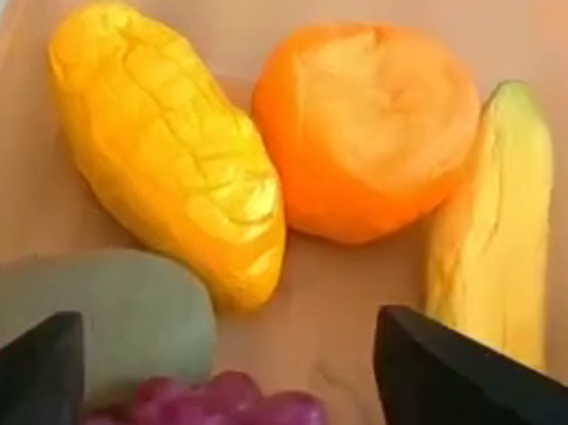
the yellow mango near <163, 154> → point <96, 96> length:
32 millimetres
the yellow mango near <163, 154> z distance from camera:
208 millimetres
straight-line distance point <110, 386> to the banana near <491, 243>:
119 millimetres
